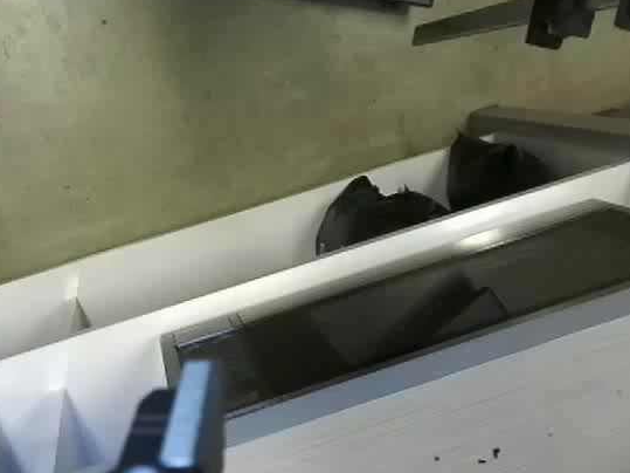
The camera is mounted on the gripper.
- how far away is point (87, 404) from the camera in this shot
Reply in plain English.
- 37.4 inches, roughly.
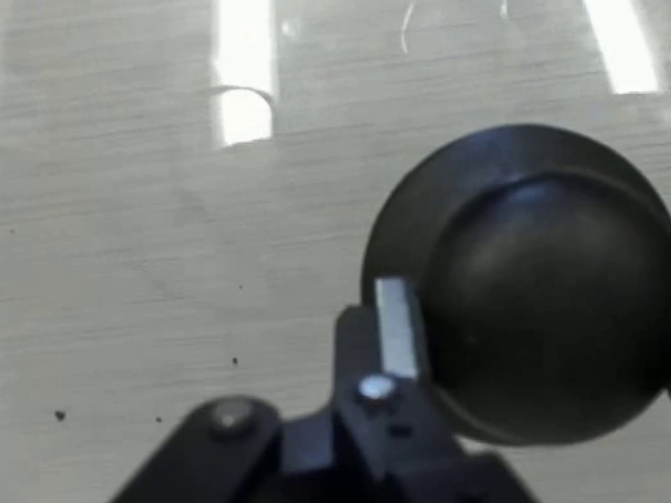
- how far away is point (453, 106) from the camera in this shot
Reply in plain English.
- 14.0 inches, roughly.
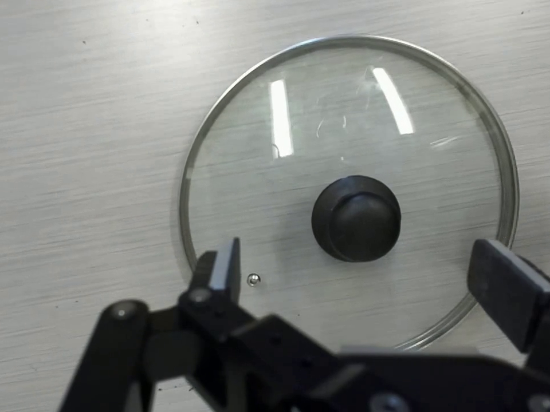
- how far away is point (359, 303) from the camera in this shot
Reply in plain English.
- 13.0 inches, roughly.
